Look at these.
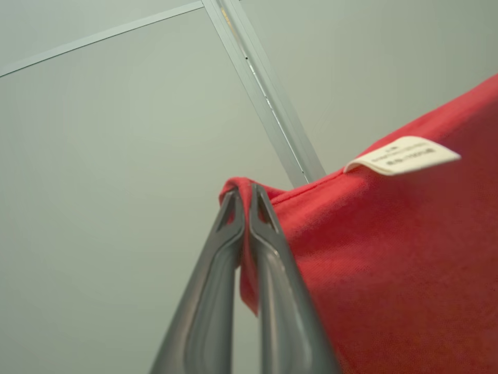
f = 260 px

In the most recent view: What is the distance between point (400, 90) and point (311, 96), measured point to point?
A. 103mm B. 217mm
B. 217mm
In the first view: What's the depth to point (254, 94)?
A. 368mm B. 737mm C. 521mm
C. 521mm
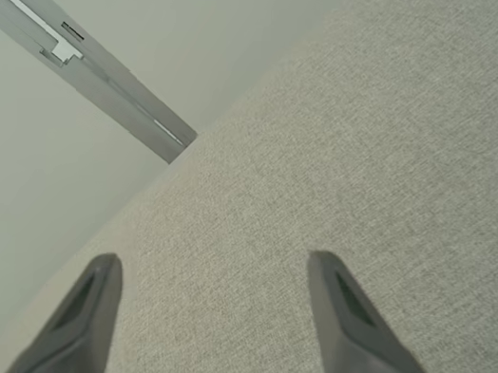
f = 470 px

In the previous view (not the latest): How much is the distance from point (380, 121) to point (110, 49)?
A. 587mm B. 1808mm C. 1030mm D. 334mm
A. 587mm
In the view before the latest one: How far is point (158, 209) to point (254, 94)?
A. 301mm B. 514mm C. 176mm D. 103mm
A. 301mm
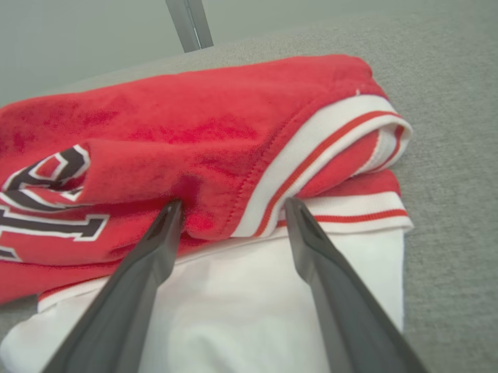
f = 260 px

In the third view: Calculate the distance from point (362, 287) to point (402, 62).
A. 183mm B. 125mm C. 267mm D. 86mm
A. 183mm
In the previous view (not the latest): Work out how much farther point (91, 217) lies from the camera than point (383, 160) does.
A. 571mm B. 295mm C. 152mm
A. 571mm
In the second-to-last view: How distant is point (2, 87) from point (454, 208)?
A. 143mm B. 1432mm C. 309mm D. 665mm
D. 665mm
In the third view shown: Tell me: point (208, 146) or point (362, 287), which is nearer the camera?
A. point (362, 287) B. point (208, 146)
A. point (362, 287)
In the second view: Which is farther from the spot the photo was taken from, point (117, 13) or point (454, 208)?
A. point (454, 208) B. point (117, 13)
B. point (117, 13)
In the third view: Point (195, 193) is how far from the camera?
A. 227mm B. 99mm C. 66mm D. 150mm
B. 99mm
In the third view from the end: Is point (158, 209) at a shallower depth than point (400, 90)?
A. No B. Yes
B. Yes
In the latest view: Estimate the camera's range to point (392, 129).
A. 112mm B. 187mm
A. 112mm
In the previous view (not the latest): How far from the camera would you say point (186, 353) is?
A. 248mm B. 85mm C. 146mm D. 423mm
A. 248mm
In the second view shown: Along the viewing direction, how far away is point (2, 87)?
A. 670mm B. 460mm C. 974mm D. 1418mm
A. 670mm
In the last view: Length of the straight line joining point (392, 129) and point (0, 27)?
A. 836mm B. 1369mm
A. 836mm
